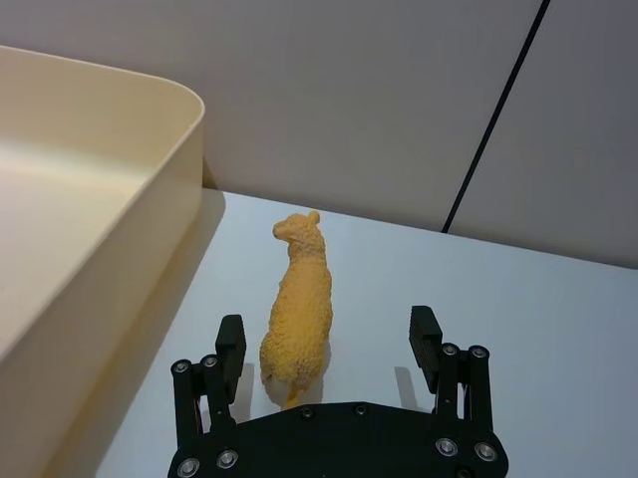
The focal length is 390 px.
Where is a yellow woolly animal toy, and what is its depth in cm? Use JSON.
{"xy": [299, 300], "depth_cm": 17.7}
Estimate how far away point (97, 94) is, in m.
0.278
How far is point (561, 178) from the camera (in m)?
0.301
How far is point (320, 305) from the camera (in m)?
0.178
